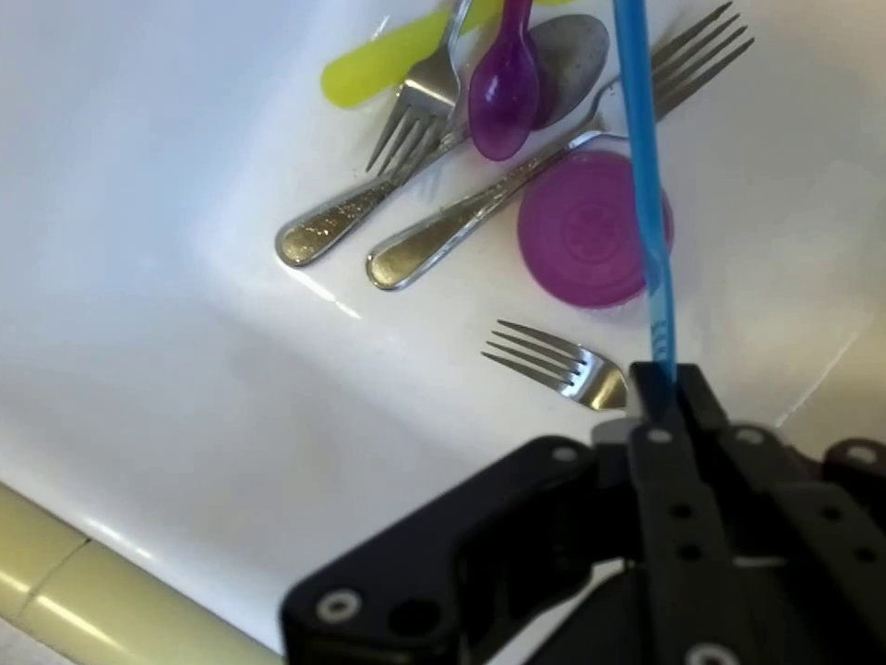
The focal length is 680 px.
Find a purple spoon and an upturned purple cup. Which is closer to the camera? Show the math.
Purple spoon: at (504, 98), depth ≈ 31.9 cm
Upturned purple cup: at (575, 231), depth ≈ 25.7 cm
Compare the depths: 25.7 < 31.9
Closer: upturned purple cup
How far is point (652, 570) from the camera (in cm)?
8.5
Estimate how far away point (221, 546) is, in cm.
22.2
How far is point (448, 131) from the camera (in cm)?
33.2
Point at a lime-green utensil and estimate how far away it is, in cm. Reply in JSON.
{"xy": [368, 75], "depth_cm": 33.0}
